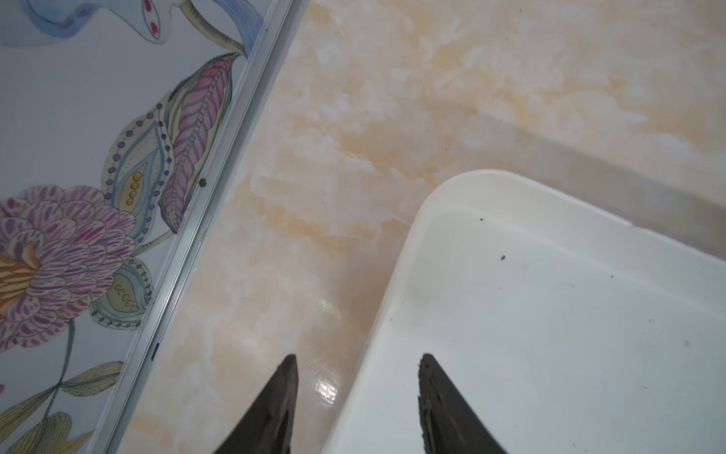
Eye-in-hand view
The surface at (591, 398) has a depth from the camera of 0.124 meters.
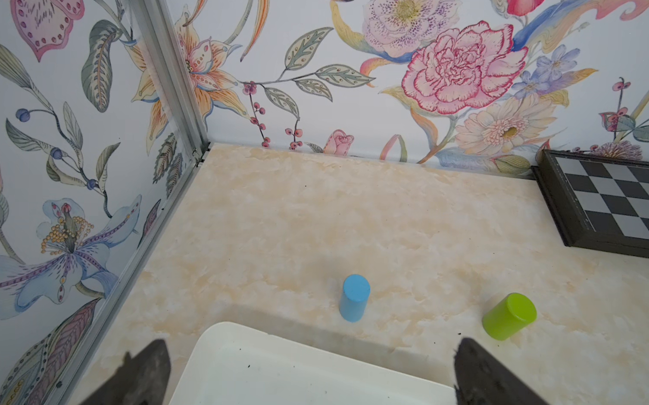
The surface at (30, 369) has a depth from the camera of 0.310 meters.
